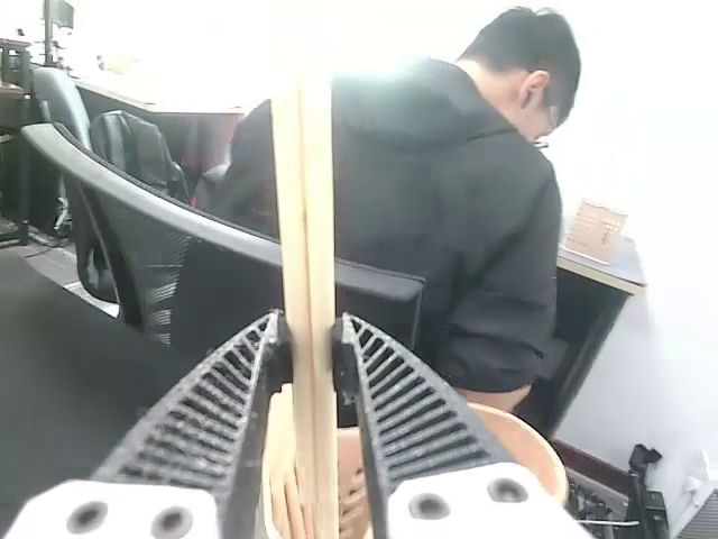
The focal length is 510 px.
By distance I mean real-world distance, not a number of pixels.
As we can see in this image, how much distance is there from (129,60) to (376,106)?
156.8 cm

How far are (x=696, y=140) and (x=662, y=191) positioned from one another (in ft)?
0.489

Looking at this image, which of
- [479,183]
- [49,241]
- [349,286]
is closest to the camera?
[349,286]

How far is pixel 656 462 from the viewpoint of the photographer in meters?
1.523

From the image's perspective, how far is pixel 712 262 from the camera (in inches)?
54.12

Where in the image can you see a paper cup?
(522, 444)

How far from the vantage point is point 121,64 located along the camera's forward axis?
1746 mm

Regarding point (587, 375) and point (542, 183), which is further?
point (587, 375)

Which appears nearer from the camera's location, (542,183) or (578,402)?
(542,183)

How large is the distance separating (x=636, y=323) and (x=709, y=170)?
0.459m

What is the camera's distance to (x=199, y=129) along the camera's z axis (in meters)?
1.581

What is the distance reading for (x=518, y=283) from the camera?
56.5cm

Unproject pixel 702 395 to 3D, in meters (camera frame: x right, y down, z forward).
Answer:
(0.981, 0.366, 1.427)

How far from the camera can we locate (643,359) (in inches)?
58.69

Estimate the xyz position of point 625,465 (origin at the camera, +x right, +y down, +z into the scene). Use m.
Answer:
(0.838, 0.615, 1.569)

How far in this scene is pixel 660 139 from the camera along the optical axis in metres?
1.378

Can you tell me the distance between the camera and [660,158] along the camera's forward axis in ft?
4.558

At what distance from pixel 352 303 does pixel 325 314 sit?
311 mm
